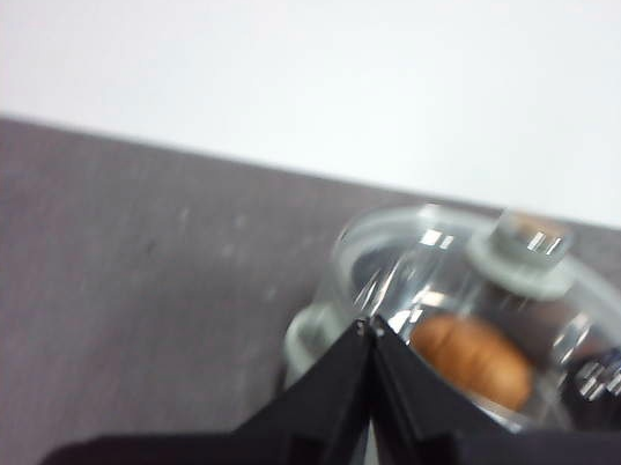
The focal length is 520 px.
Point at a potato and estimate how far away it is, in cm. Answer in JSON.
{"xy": [471, 358], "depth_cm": 35.9}
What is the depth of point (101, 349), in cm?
39.2
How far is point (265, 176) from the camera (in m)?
0.768
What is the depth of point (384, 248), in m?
0.404
